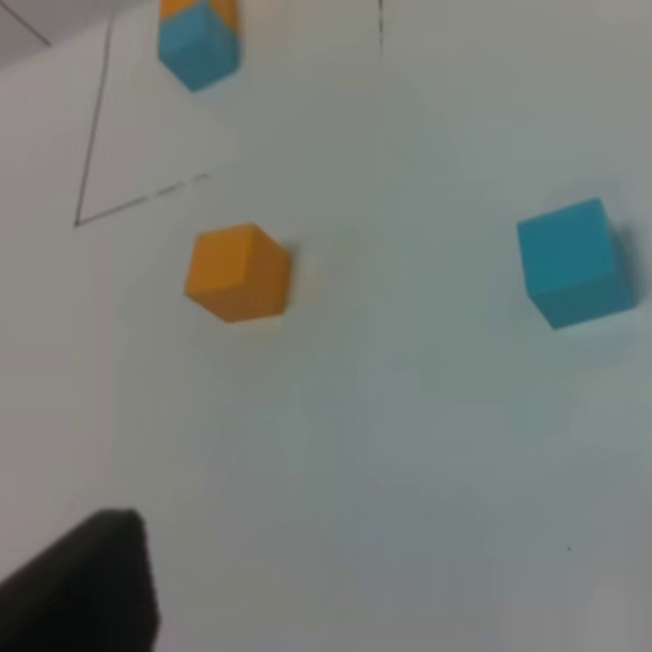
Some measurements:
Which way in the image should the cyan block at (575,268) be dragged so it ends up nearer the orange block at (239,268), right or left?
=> left
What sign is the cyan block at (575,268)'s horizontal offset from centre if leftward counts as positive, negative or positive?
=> negative
